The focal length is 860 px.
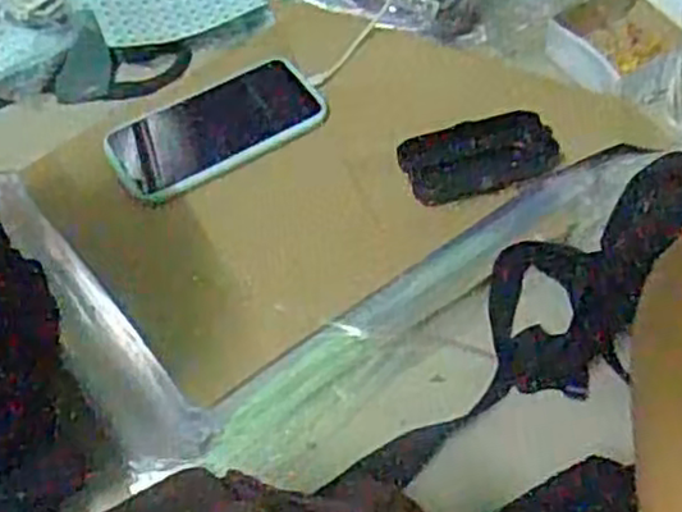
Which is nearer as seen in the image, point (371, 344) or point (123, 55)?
point (371, 344)

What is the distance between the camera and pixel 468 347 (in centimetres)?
57.4

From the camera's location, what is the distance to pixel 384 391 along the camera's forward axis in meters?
0.56

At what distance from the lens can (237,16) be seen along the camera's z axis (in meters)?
0.77

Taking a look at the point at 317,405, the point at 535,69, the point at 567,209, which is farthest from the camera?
the point at 535,69

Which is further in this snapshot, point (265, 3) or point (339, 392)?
point (265, 3)

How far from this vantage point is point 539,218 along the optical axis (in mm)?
626

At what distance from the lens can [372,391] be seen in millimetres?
562

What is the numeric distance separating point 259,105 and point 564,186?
241 millimetres

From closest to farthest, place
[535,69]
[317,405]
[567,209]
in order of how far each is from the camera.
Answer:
1. [317,405]
2. [567,209]
3. [535,69]

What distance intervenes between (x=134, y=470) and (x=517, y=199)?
0.33 meters

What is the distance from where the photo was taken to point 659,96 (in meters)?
0.68

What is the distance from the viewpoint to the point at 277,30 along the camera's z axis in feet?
2.54

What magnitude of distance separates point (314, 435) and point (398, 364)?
73 millimetres

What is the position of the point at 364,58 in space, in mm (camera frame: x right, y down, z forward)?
(19, -163, 714)

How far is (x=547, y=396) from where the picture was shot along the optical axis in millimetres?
546

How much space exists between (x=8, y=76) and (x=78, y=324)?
0.28 meters

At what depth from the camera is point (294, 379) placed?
56.3 cm

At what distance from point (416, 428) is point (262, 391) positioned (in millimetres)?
102

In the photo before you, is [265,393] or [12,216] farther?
[12,216]

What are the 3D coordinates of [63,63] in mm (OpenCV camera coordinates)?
(-239, -166, 749)

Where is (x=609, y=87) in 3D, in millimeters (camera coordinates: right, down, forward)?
(219, -137, 699)

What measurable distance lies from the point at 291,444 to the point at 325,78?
30.3 cm
